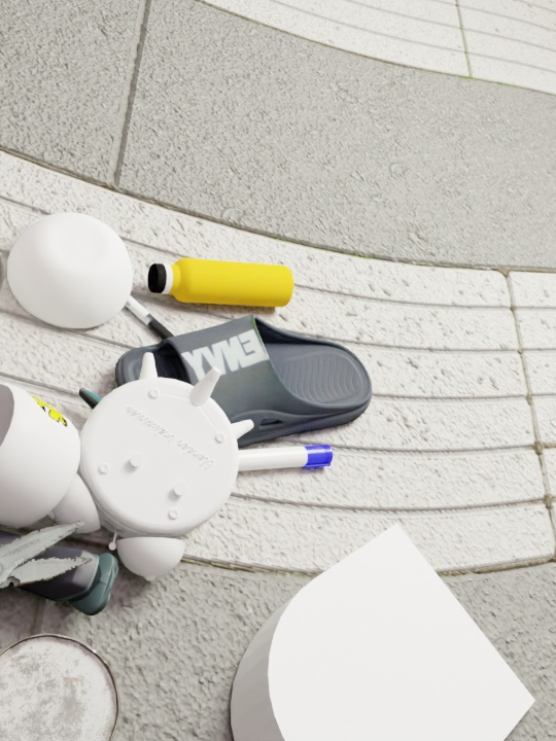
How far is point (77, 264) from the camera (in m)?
0.826
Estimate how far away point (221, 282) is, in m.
0.908
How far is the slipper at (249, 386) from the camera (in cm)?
85.9
